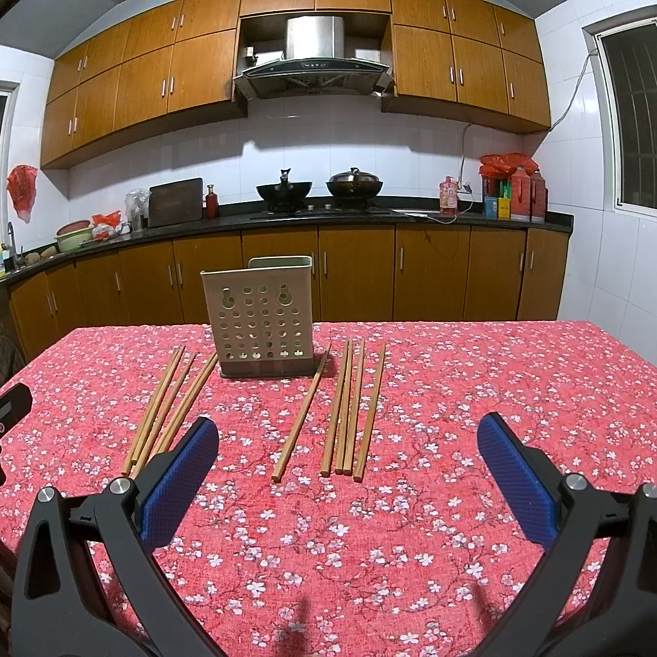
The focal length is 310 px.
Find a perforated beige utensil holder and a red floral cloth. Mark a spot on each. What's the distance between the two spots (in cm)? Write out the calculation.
Perforated beige utensil holder: pixel (261, 307), depth ≈ 35.4 cm
Red floral cloth: pixel (412, 560), depth ≈ 16.9 cm
Offset across the image ≈ 23.6 cm
Depth offset = 35.4 - 16.9 = 18.5 cm
Distance = √(offset across the image² + depth offset²) = √(23.6² + 18.5²) = 30.0 cm
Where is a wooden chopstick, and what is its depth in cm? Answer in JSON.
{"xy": [280, 466], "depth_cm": 24.8}
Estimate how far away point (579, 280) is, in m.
1.510
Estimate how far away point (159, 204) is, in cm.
169.8
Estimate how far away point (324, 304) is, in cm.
157.6
